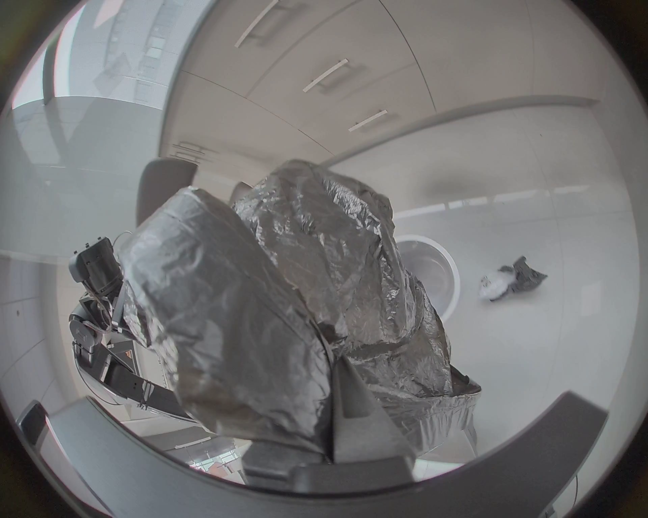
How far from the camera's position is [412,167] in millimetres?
597

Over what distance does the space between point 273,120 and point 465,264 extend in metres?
0.809

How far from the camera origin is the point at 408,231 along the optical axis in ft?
2.006

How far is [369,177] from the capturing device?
725 millimetres

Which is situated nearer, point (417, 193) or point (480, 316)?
point (480, 316)

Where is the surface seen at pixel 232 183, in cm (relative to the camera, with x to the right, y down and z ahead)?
(-37.2, -30.3, 61.8)

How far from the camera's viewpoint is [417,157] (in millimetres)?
582

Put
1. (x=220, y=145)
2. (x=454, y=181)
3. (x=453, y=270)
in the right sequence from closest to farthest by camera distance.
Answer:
(x=453, y=270)
(x=454, y=181)
(x=220, y=145)

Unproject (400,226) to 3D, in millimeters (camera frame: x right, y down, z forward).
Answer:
(292, -125, 629)

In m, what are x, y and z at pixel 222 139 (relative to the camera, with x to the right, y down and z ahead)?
(-0.402, -0.474, 0.545)

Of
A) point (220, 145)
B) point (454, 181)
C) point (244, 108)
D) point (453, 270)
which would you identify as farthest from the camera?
point (220, 145)

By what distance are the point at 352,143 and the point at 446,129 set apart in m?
0.389

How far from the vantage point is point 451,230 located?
0.506m

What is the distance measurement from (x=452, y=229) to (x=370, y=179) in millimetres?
404

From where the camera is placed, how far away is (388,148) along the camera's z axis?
2.184 feet

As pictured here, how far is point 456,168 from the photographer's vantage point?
487mm

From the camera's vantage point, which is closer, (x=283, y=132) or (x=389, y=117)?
(x=389, y=117)

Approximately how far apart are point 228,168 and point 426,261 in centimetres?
97.3

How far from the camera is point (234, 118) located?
45.7 cm

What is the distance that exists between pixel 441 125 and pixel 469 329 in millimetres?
766

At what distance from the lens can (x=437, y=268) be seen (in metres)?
0.521

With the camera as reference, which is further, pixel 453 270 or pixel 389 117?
pixel 389 117

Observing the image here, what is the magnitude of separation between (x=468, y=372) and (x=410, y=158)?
0.825m
